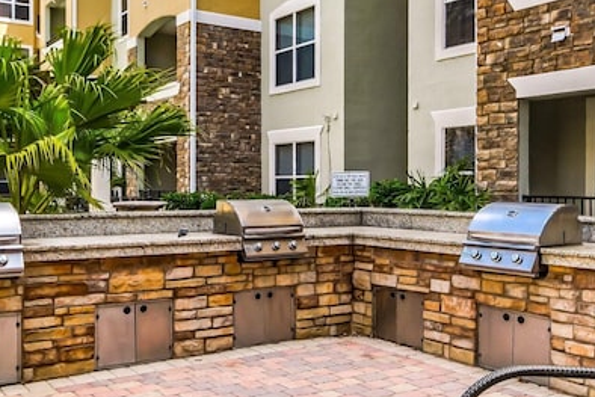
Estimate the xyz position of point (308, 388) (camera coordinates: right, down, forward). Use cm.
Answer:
(8, 141, 509)

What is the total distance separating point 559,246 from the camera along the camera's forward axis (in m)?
5.28

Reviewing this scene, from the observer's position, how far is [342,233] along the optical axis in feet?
22.3

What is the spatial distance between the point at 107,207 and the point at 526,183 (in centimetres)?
561

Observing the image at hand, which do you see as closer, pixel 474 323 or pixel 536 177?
pixel 474 323

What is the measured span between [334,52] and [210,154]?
360 centimetres

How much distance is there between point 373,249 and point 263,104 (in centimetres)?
893

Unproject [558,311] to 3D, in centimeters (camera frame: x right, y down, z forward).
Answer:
(194, 84, 518)

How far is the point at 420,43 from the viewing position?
11899 millimetres

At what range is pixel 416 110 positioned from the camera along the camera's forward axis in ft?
39.2

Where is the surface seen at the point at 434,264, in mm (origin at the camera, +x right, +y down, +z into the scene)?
(1211, 589, 6114)

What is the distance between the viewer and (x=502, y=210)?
5.55 meters

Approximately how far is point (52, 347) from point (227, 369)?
1.39m

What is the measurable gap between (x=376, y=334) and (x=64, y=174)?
331 cm

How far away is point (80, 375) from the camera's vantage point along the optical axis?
5.37 metres

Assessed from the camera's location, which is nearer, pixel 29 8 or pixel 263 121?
pixel 263 121

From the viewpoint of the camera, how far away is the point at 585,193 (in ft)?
34.6

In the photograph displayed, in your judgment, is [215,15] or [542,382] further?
[215,15]

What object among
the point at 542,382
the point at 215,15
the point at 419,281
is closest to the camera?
the point at 542,382

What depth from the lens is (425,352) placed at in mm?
6193

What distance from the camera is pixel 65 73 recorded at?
20.6ft

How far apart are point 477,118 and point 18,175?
21.7 ft

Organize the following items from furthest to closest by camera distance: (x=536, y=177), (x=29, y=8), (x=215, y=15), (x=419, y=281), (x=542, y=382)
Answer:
(x=29, y=8)
(x=215, y=15)
(x=536, y=177)
(x=419, y=281)
(x=542, y=382)
